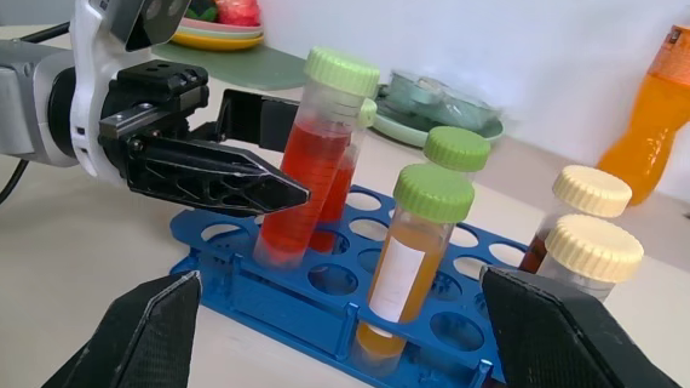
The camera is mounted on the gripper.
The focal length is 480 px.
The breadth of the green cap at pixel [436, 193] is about 3.2 centimetres.
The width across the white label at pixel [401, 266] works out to 1.5 centimetres.
